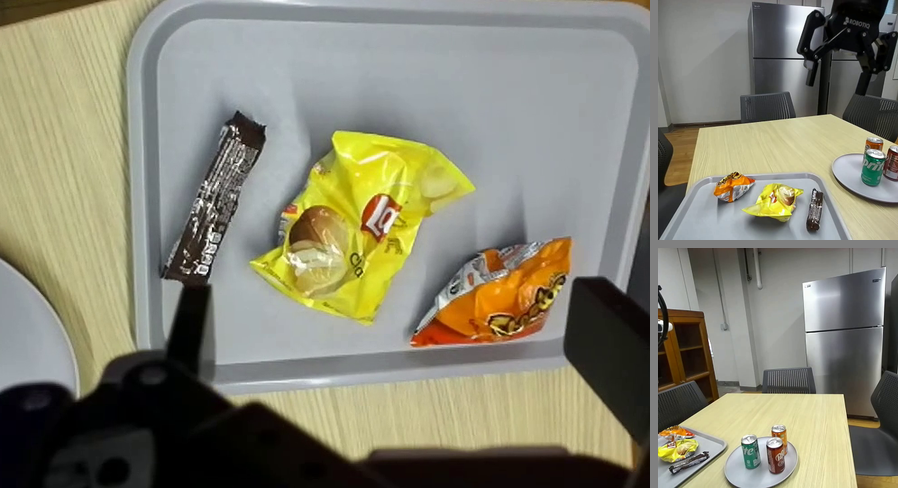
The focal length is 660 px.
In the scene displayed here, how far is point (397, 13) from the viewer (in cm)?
46.1

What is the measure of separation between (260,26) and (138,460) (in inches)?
15.42

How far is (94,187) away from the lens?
17.97 inches

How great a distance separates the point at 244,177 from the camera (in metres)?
0.455

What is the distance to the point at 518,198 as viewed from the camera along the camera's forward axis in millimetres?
550

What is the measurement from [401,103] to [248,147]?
0.415 ft

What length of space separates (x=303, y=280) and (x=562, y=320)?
26.0 centimetres

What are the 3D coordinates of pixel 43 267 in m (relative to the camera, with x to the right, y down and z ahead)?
(-0.206, 0.017, 0.465)

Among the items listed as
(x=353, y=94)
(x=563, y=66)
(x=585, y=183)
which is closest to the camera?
(x=353, y=94)

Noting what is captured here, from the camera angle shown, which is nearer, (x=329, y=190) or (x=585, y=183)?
(x=329, y=190)

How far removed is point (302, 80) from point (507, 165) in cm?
18.3

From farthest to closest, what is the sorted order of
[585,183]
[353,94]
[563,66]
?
[585,183]
[563,66]
[353,94]

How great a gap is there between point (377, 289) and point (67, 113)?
0.855 feet

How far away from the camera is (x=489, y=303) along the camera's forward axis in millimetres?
509

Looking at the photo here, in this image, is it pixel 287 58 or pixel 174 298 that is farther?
pixel 174 298

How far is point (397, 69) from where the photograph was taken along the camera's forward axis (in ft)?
1.592

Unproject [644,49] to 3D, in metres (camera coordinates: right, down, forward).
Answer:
(0.246, -0.151, 0.531)

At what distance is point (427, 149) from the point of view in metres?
0.456

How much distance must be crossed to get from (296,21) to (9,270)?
0.266m

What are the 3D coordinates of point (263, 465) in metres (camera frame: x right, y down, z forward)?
(-0.008, 0.028, 0.084)

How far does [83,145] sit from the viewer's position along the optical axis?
1.458 ft

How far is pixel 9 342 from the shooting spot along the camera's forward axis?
18.58 inches

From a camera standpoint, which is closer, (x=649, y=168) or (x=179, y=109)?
(x=179, y=109)
